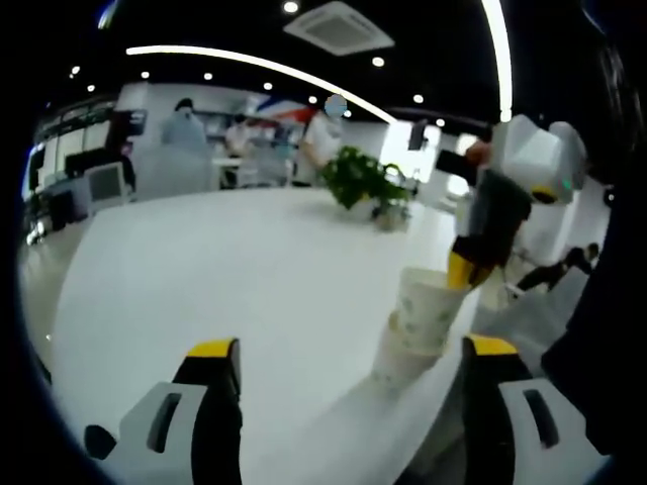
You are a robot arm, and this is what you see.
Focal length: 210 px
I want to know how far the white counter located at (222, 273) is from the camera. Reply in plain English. Looks like 15.2 inches.
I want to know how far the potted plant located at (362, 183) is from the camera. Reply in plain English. Looks like 31.3 inches.
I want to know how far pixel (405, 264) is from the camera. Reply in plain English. Looks like 24.2 inches.
